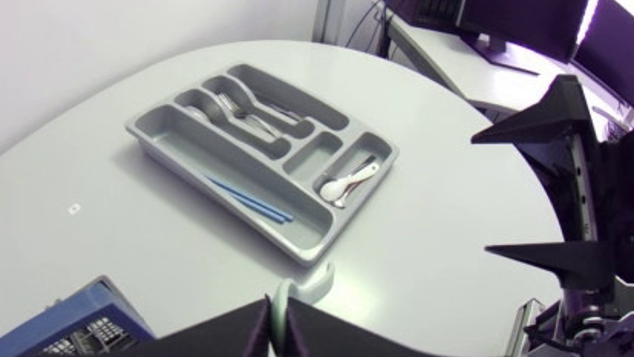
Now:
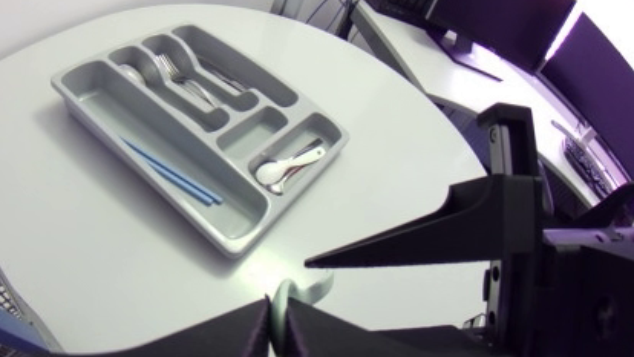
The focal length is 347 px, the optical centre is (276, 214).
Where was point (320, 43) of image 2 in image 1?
[363, 65]
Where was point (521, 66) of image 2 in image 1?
[555, 56]
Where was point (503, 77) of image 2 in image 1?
[539, 71]
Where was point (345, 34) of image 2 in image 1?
[385, 52]
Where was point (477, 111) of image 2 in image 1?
[519, 109]
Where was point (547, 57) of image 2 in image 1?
[578, 42]
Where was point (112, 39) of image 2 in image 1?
[174, 83]
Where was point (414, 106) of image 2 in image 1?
[458, 114]
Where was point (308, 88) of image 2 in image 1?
[357, 110]
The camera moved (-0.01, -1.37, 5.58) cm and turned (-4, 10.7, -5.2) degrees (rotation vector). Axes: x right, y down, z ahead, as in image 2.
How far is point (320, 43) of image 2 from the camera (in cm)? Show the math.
Same point in image 1: (363, 65)
Lens distortion: too large to triangulate
Depth ≈ 75.0 cm
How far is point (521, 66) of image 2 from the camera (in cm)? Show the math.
Same point in image 1: (555, 56)
Lens distortion: too large to triangulate
Depth ≈ 108.5 cm
